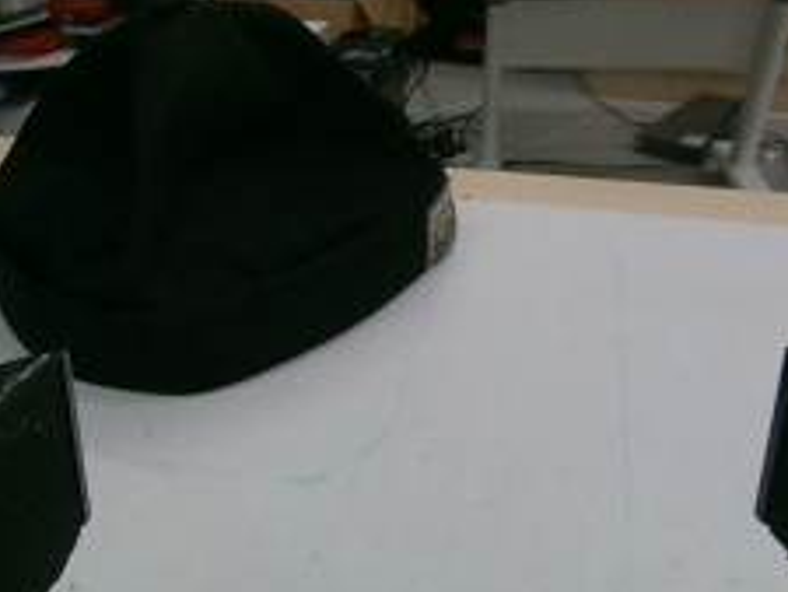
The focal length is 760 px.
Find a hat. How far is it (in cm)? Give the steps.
Position in the image: (218, 204)
Opposite edges: (19, 332), (361, 81)
Size in the image = sqrt((361 - 19)^2 + (332 - 81)^2) = 424 px
Real size ≈ 16.1 cm
Distance = focal length * real size / size in the image = 760 * 16.1 / 424 = 28.9 cm
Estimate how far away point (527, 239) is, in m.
0.34
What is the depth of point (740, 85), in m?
2.31
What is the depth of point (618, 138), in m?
2.23
